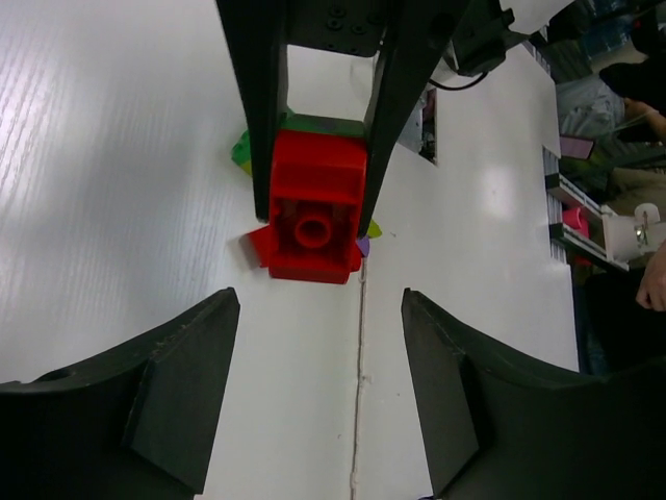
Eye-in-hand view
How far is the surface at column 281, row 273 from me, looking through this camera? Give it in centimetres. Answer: 16.1 cm or so.
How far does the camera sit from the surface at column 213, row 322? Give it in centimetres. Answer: It's about 12.4 cm away.
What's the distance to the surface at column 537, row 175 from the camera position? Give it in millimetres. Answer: About 813 mm from the camera.
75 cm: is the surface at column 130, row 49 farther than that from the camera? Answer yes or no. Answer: no
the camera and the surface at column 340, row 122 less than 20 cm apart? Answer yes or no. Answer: yes
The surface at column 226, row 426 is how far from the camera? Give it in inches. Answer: 12.4 in, roughly.
